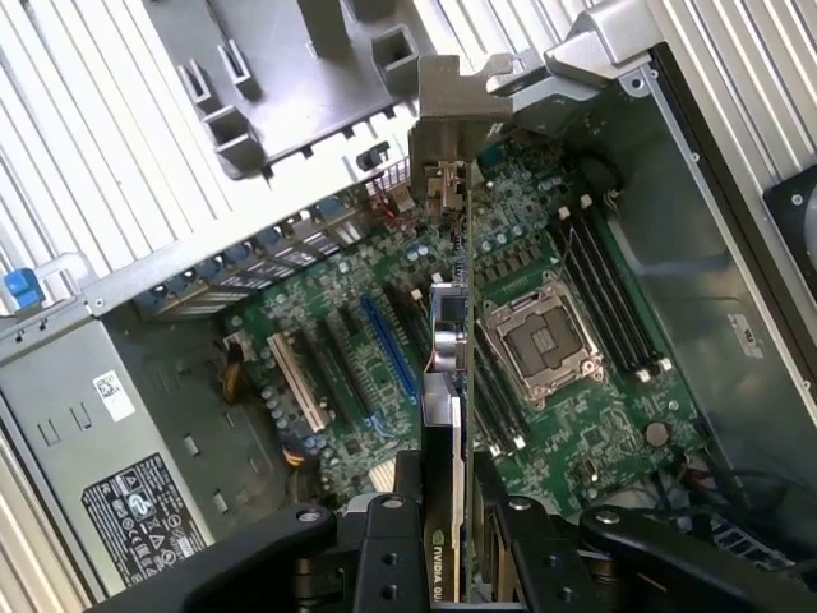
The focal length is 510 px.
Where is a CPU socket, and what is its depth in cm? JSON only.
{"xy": [540, 337], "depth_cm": 41.6}
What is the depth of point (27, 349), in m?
0.27
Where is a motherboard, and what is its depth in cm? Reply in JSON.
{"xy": [582, 401], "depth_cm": 41.8}
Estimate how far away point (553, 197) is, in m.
0.41
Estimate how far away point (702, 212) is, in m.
0.28
